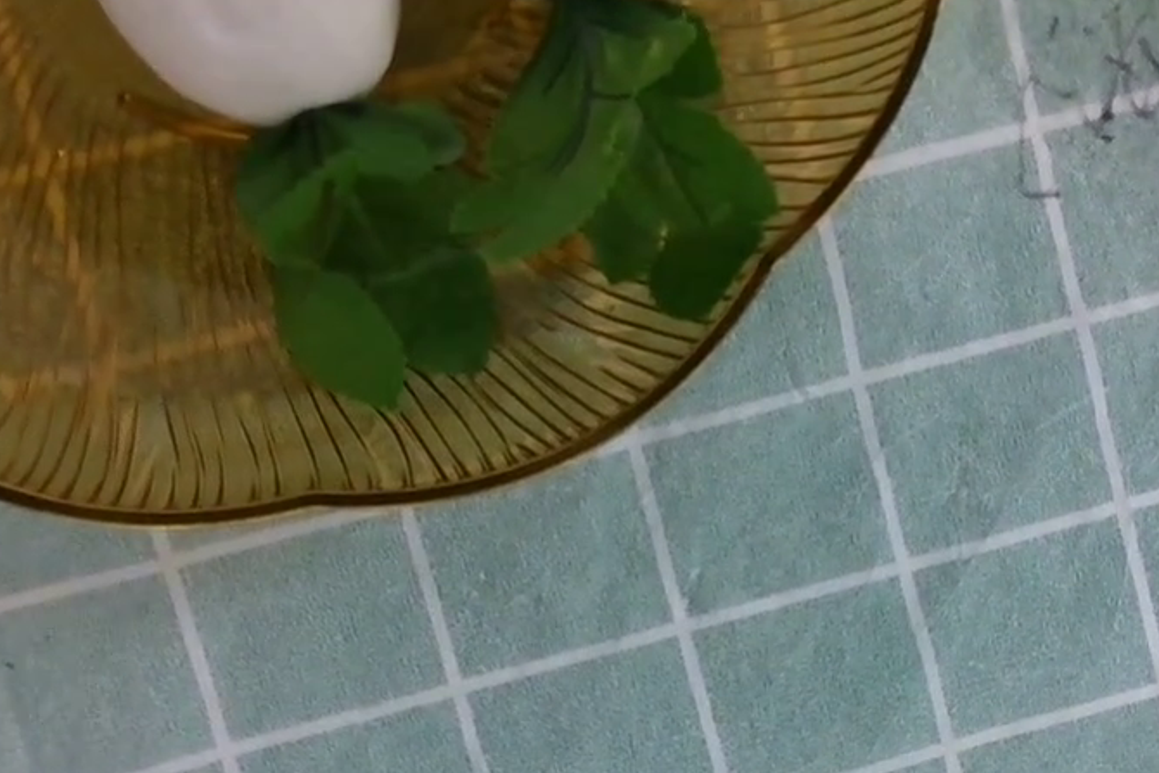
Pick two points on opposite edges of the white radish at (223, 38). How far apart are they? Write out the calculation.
Physical size ~ 4.5 cm
Edges: (125, 38), (395, 38)
Size in pixels = 395 - 125 = 270 px
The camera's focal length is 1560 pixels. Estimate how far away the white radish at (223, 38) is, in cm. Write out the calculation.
Distance from the camera = focal length * physical size / size in pixels = 1560 * 4.5 / 270 = 26.0 cm
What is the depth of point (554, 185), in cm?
24.3
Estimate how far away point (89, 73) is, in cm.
29.8
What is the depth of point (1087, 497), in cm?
32.0
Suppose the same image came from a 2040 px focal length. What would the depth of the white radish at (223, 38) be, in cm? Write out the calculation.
Distance from the camera = focal length * physical size / size in pixels = 2040 * 4.5 / 270 = 34.0 cm
